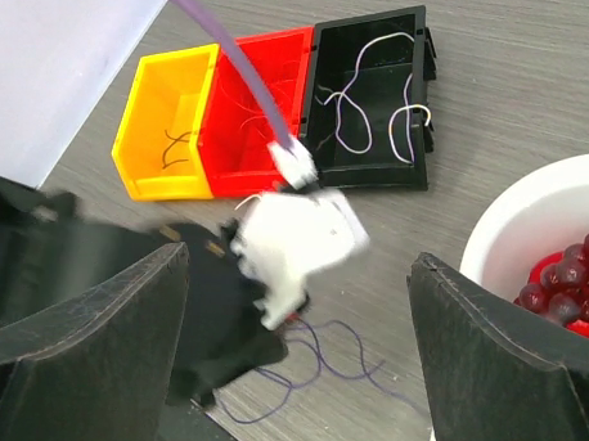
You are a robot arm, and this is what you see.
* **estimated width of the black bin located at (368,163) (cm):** 12.1
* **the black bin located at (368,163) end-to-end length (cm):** 18.0
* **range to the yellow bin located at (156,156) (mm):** 645
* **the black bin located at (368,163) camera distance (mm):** 538
